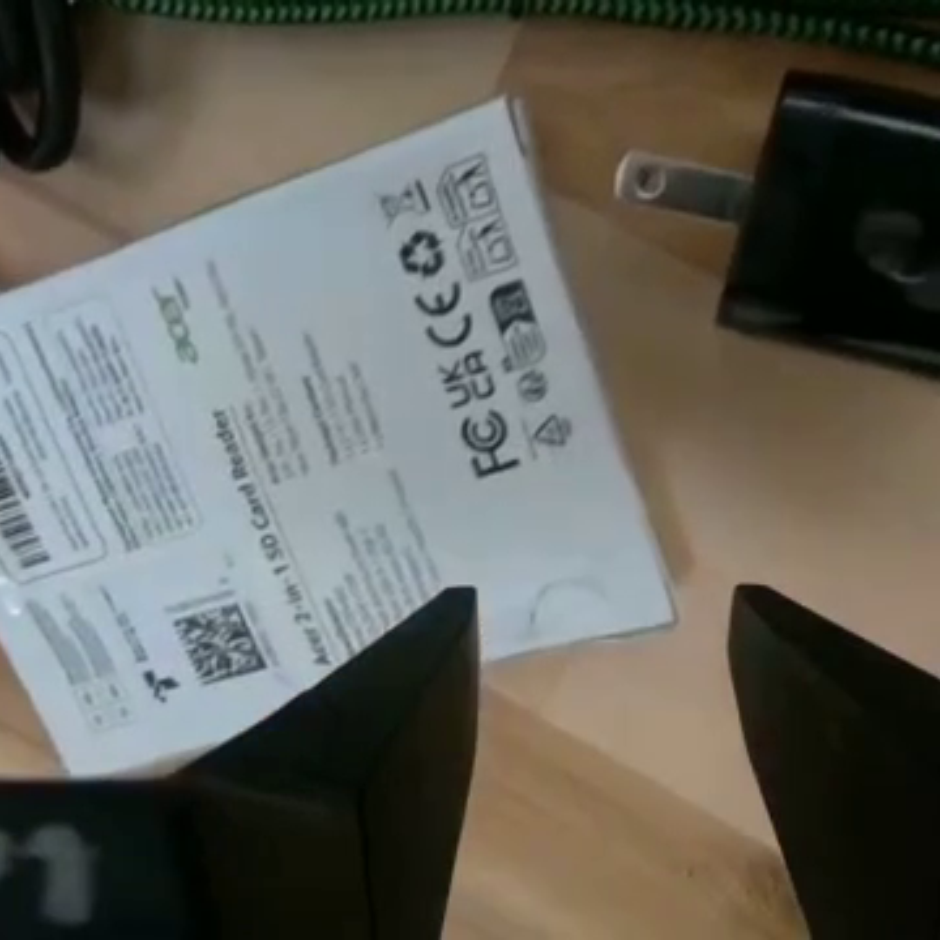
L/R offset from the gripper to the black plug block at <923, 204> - 3.4 cm right
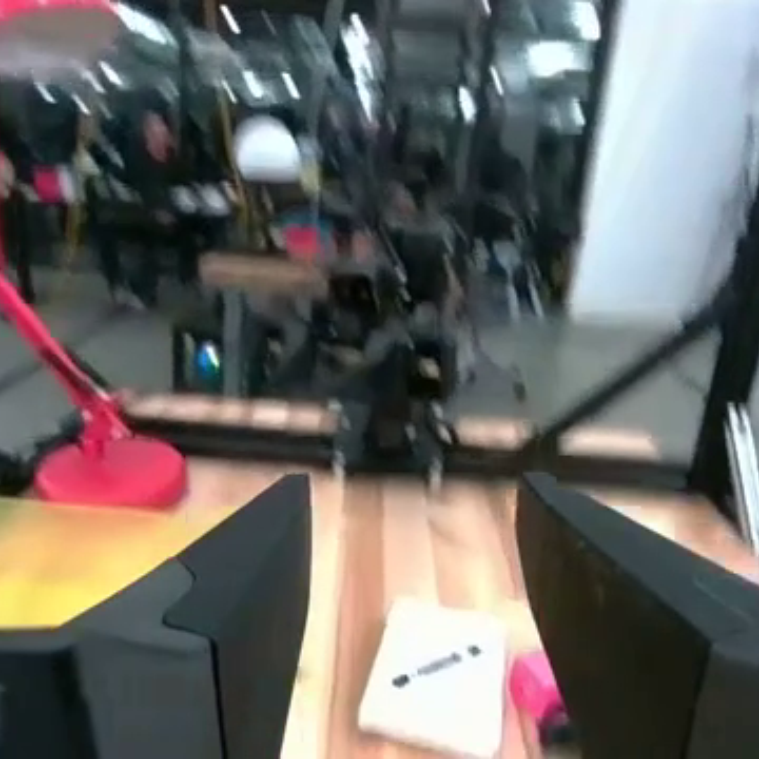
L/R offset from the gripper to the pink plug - 10.5 cm right
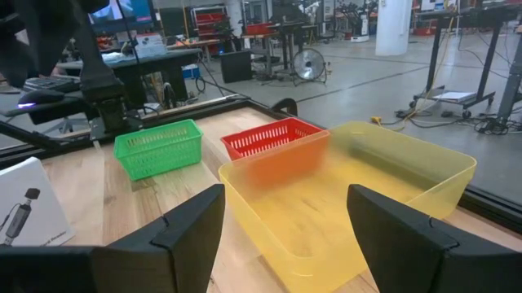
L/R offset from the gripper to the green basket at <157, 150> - 19.4 cm left
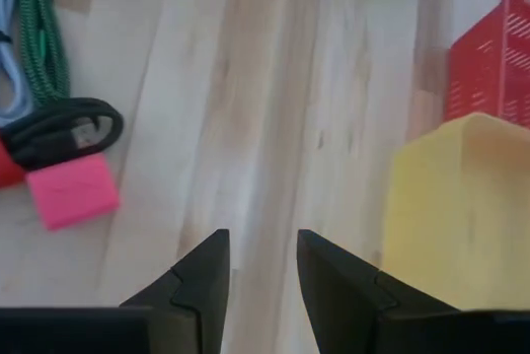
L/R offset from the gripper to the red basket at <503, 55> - 19.2 cm right
